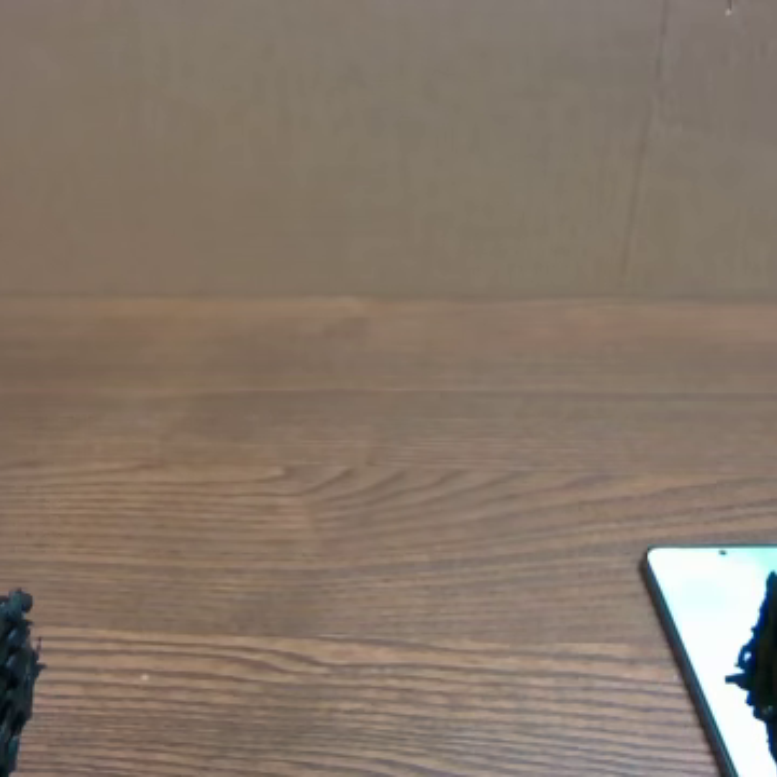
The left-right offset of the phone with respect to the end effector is 15.1 centimeters to the right.
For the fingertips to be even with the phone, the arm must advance 17.6 centimeters.
